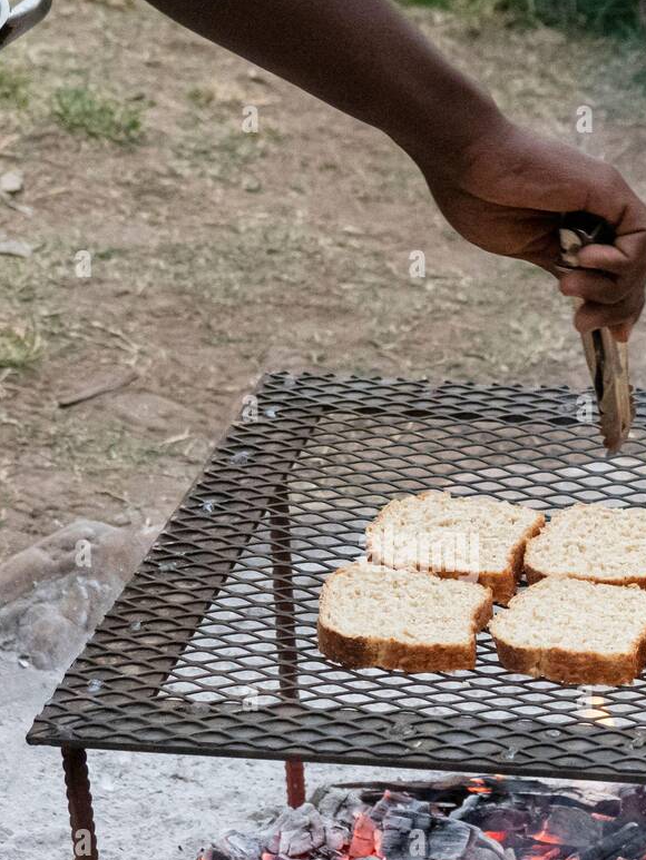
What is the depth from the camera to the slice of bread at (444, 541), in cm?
325.0
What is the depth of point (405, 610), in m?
2.957
